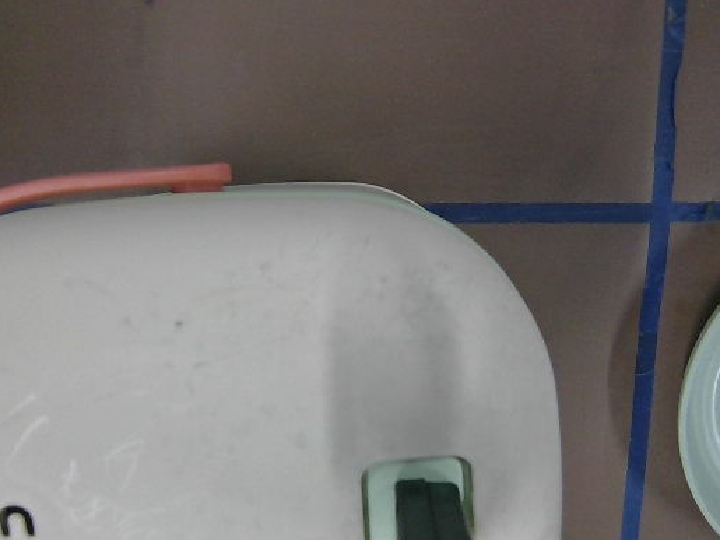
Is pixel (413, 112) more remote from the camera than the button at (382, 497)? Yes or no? yes
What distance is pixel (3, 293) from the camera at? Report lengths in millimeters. 145 millimeters
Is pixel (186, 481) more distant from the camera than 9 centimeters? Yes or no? yes
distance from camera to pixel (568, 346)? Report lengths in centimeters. 33.2 centimeters
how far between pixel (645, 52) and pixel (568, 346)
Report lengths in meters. 0.148 meters
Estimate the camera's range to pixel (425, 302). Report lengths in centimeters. 14.5 centimeters
